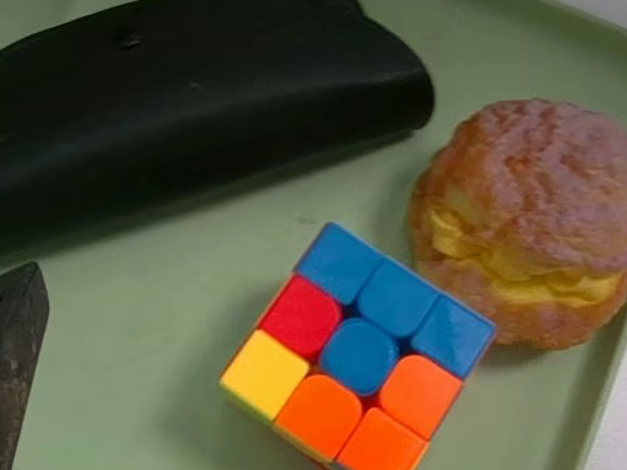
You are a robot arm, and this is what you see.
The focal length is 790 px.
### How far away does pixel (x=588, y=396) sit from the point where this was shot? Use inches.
Around 10.5 inches.

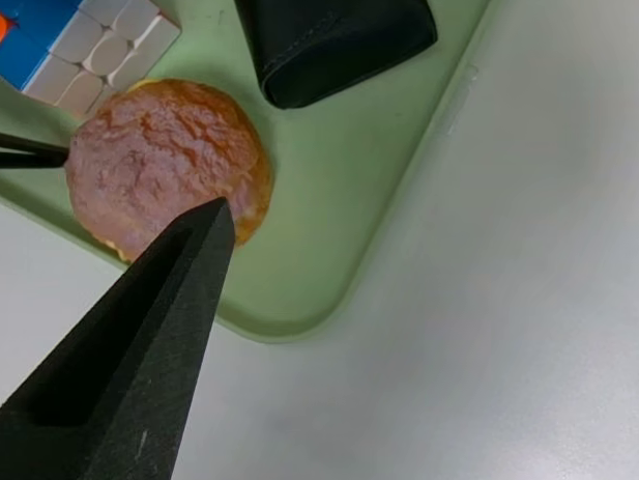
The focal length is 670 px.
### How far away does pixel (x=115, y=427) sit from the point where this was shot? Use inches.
Around 3.1 inches.

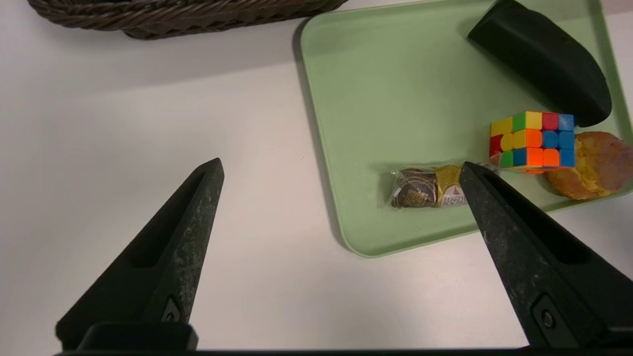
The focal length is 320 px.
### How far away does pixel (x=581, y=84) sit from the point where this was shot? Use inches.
Around 13.7 inches.

